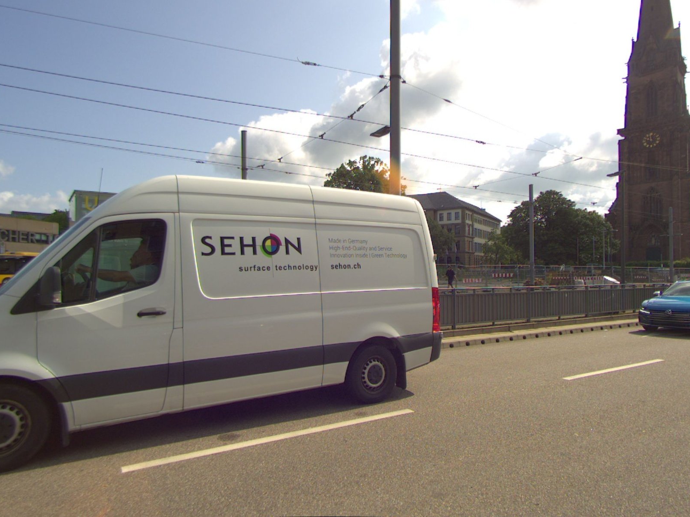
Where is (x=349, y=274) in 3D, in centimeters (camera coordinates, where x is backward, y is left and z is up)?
(-508, -5, -18)

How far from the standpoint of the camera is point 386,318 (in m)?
5.29

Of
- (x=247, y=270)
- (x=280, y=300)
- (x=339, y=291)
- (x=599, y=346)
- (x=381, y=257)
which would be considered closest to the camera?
(x=247, y=270)

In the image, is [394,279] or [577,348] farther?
[577,348]

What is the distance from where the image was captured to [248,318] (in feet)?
14.2

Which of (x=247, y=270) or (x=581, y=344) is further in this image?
(x=581, y=344)

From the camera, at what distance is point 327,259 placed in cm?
493

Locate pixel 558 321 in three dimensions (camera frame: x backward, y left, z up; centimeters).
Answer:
(-1244, -617, -174)

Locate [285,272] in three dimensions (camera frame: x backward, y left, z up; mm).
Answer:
(-4879, 688, -155)

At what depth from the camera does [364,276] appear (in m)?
5.20

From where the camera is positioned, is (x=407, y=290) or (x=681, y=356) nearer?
(x=407, y=290)

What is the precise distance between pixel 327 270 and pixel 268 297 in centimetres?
79

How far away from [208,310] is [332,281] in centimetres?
145

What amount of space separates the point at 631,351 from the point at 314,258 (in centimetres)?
717

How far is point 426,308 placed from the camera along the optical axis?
564 cm

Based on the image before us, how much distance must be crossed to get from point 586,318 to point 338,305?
11114 mm

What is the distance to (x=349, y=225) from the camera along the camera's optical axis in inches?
204

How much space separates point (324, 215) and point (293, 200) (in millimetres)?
425

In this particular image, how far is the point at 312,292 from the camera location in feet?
15.6

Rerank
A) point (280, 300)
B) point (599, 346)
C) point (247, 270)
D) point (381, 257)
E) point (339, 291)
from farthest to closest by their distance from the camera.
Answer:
point (599, 346) > point (381, 257) > point (339, 291) > point (280, 300) > point (247, 270)

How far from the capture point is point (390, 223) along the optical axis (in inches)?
218

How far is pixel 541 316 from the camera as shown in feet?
41.0

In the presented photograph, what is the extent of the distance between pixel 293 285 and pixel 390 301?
4.18 ft
